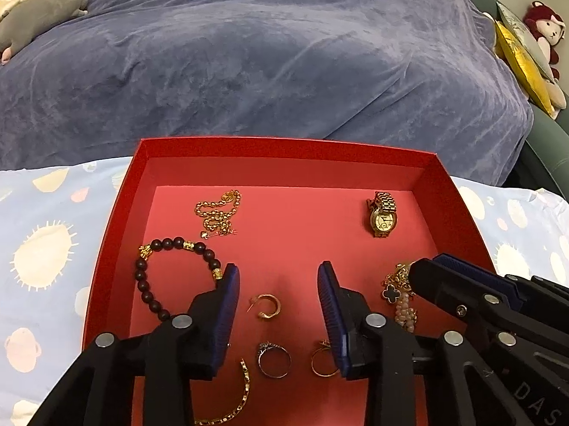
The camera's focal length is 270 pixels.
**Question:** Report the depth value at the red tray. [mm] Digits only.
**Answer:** 192

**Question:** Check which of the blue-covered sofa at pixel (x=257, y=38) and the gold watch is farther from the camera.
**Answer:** blue-covered sofa

